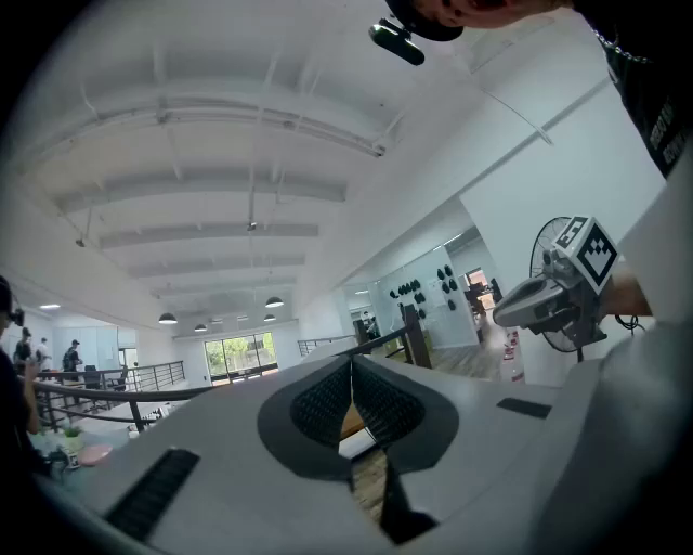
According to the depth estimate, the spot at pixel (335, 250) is 3.65 m from the camera.
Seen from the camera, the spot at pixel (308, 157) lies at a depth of 2.18 m.
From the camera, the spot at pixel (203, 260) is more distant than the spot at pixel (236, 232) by 0.58 m.
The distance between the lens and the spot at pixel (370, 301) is 5.23 m.
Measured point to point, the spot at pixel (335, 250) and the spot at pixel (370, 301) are 2.34 m apart.
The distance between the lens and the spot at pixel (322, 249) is 4.24 m.
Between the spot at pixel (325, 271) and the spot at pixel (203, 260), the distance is 3.67 m.
